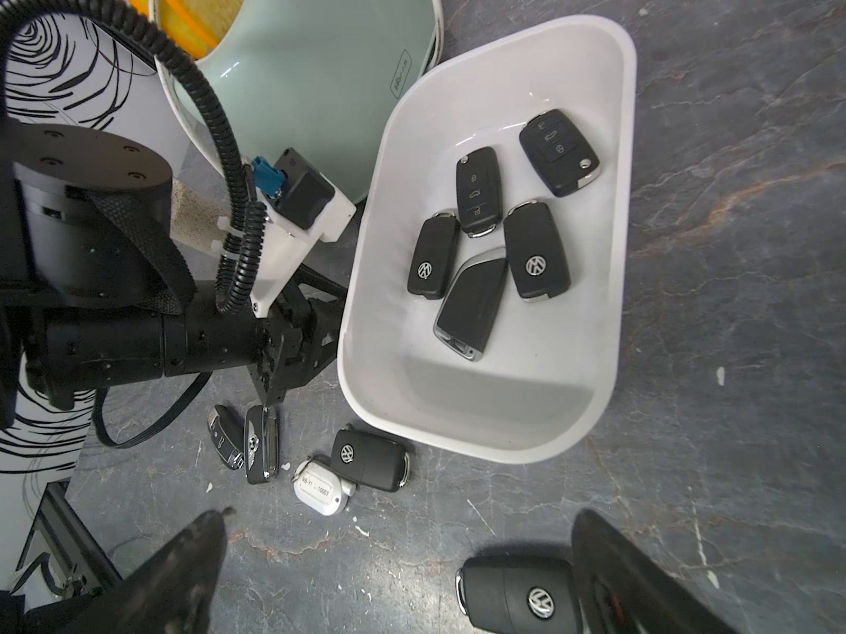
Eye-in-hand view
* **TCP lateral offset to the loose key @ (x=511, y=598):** 6cm to the right
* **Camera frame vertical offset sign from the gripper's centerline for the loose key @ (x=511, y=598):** Down
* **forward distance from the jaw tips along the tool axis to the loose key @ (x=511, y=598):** 5cm
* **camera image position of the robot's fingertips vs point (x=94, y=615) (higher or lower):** Higher
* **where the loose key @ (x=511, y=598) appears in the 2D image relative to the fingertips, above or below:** Below
